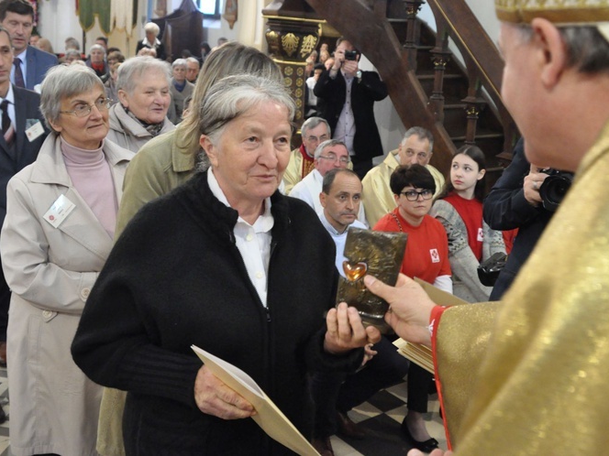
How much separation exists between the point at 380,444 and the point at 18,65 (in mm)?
3369

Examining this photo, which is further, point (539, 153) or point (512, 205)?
point (512, 205)

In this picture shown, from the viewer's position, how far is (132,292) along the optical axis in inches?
74.1

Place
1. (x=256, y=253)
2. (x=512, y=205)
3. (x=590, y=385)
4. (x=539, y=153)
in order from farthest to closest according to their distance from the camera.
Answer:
(x=512, y=205) > (x=256, y=253) > (x=539, y=153) > (x=590, y=385)

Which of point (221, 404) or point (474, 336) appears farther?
point (221, 404)

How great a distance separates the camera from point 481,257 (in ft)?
14.7

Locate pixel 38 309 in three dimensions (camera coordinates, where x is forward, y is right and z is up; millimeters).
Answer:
(3003, -1095, -334)

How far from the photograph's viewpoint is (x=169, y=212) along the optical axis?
197cm

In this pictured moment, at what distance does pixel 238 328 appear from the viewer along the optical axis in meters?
1.90

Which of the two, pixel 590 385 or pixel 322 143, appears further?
pixel 322 143

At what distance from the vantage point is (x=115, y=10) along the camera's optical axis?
65.7ft

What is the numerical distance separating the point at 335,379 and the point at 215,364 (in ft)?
5.43

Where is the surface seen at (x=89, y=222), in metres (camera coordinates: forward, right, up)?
(2.95, -0.87, 0.02)

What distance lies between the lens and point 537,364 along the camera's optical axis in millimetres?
726

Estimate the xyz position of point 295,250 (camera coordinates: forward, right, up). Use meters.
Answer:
(2.07, -0.02, -0.06)

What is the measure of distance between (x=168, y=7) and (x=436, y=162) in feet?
51.2

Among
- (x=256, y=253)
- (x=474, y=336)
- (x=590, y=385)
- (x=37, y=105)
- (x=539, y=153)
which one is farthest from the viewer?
(x=37, y=105)

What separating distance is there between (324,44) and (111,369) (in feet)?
32.1

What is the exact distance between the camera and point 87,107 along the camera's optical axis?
3.10m

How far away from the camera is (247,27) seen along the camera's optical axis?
1676 centimetres

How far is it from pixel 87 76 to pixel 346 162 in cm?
215

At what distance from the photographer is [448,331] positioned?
1371 mm

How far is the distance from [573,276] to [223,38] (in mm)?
17886
